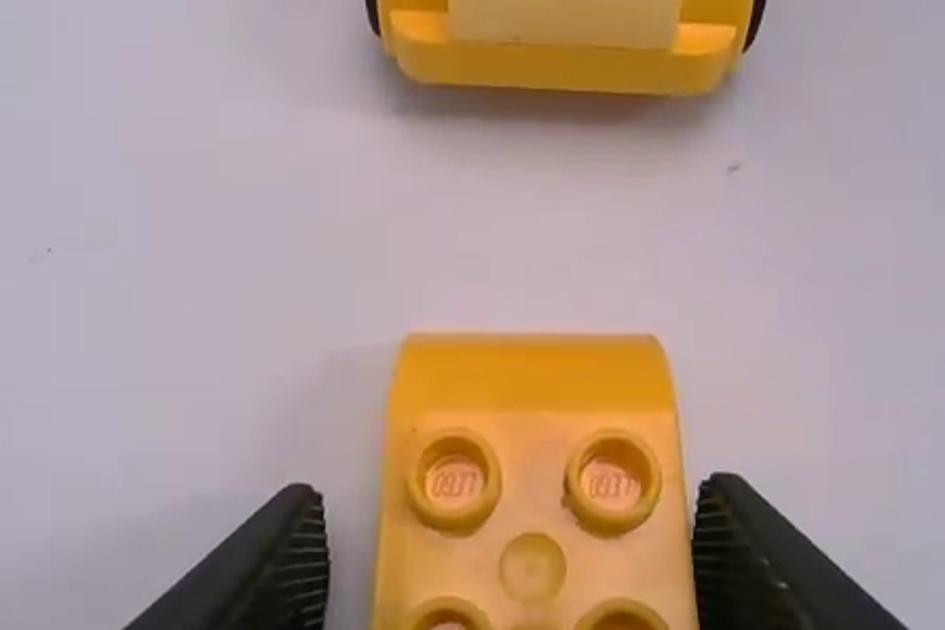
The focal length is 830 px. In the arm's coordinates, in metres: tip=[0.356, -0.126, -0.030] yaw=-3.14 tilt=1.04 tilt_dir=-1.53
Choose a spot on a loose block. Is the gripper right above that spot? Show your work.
Loose block: at (533, 569)
Where the gripper would land: (512, 525)
Offset right in the picture: about 0.003 m
Offset up in the picture: about -0.007 m
Picture right, in the arm's axes = (cos(yaw), sin(yaw)) = (cos(-3.14), sin(-3.14)) = (-1.000, -0.002)
Picture up, in the arm's axes = (-sin(yaw), cos(yaw)) = (0.002, -1.000)
Move = offset right * picture right + offset up * picture up = 0.003 * (-1.000, -0.002) + (-0.007) * (0.002, -1.000) = (-0.003, 0.007) m
Goal = tip + move = (0.356, -0.126) + (-0.003, 0.007) = (0.353, -0.119) m
Length of the move = sqrt((-0.003)^2 + 0.007^2) = 0.008 m
Lined up (within 0.02 m)? 0.008 < 0.02, so yes
